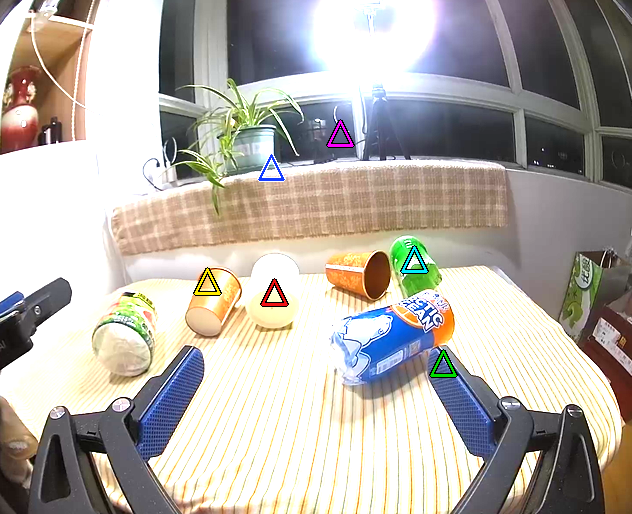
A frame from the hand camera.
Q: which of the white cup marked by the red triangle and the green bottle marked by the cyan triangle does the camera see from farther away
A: The green bottle.
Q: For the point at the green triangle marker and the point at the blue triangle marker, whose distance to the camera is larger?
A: The point at the blue triangle marker.
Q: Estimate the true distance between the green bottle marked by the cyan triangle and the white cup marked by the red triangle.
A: 20.4 centimeters.
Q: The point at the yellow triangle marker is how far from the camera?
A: 35.0 centimeters.
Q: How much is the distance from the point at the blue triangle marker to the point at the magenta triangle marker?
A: 70.7 centimeters.
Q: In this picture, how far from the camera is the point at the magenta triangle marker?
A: 117.3 centimeters.
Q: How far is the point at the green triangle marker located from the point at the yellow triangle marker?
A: 32.8 centimeters.
